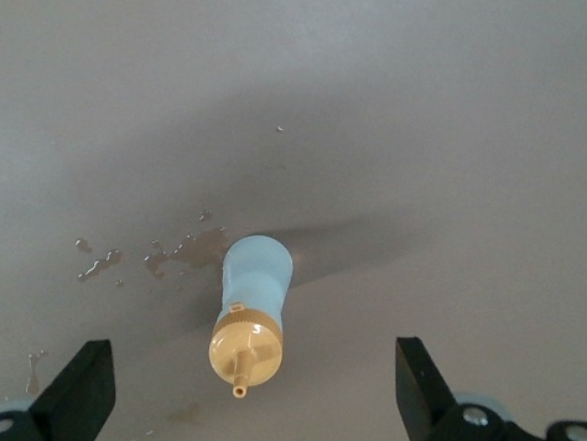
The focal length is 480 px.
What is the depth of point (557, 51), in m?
0.454
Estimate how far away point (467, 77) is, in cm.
46.0
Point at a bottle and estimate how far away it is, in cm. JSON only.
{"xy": [244, 353], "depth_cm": 33.8}
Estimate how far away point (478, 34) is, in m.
0.451
